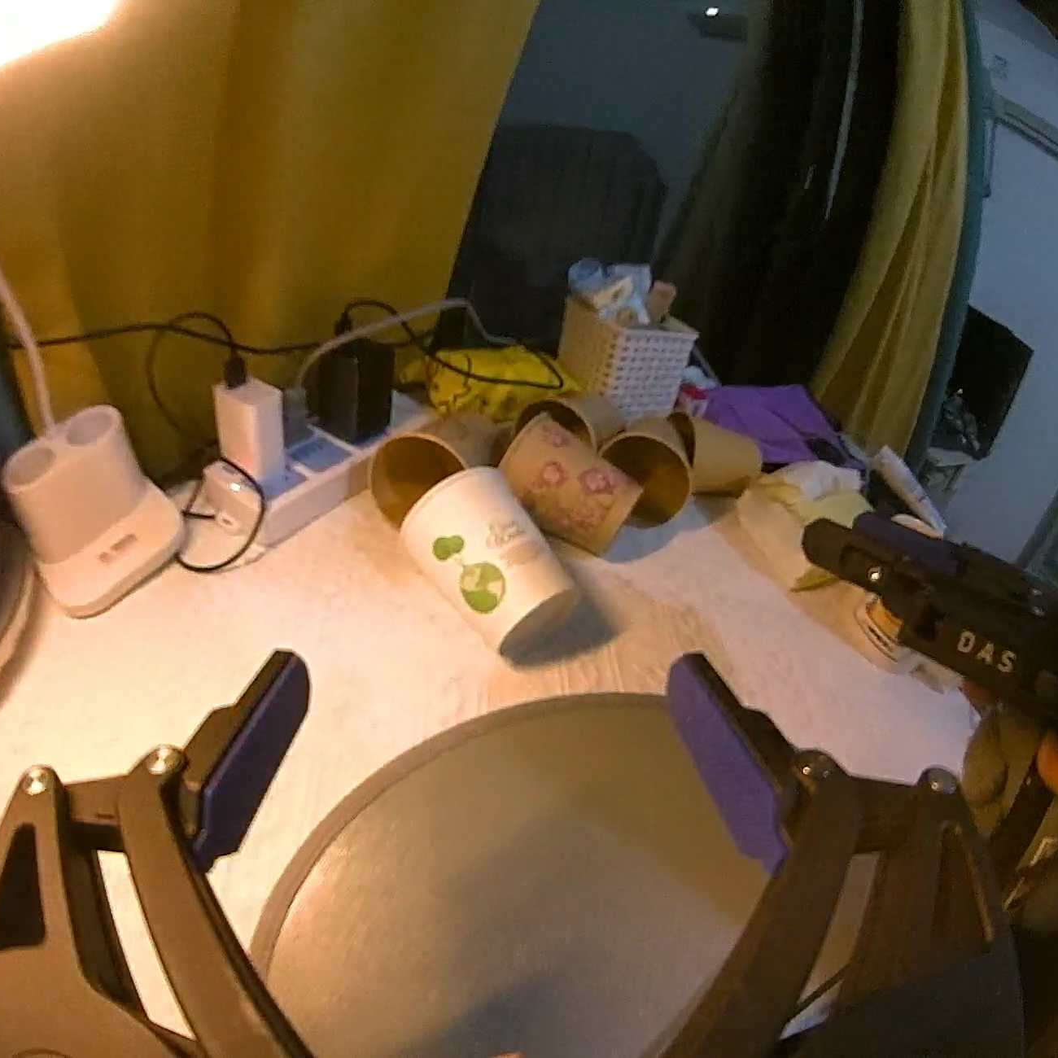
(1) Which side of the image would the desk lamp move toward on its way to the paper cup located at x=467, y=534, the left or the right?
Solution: right
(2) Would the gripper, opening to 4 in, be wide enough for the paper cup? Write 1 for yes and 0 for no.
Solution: 1
